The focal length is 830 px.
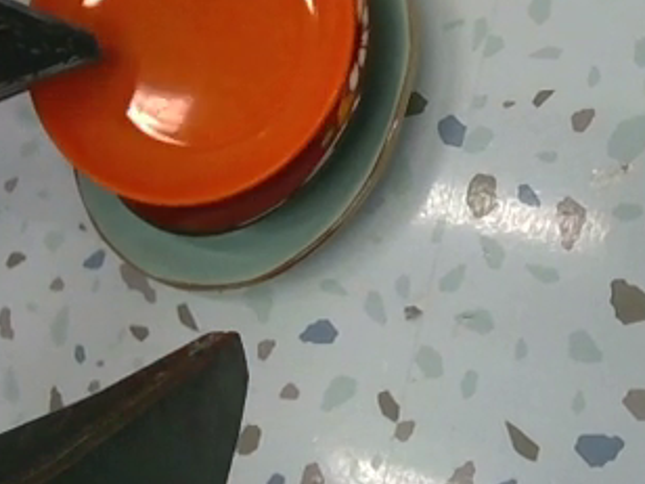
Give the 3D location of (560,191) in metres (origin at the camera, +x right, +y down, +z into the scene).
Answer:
(0.095, -0.020, 0.321)

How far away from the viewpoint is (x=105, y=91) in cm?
40.4

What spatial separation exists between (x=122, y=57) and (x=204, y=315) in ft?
0.414

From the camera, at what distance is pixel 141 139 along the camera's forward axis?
39.6 cm

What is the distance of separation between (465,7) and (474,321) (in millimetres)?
138

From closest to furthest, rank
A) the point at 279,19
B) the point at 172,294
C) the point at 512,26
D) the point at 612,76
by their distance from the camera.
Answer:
the point at 612,76, the point at 512,26, the point at 279,19, the point at 172,294

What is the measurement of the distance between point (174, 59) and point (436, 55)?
0.402 feet

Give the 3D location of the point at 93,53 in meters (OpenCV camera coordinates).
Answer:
(-0.098, -0.082, 0.385)

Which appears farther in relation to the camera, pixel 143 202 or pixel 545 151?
pixel 143 202

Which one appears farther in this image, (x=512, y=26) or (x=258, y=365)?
(x=258, y=365)

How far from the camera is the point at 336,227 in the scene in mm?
353

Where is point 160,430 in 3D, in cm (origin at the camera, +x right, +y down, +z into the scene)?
(-2.1, 2.5, 11.6)

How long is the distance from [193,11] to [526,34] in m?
0.156

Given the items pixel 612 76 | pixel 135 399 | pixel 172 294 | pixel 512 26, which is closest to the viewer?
pixel 135 399

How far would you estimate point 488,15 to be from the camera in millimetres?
352

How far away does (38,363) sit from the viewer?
47.2 centimetres

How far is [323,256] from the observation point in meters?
0.380

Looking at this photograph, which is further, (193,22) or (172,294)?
(172,294)

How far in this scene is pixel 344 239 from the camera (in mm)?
375

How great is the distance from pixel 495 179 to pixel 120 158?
0.169 metres

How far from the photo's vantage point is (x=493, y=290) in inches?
13.03

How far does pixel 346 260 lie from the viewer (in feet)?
1.223

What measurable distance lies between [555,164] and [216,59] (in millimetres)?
165
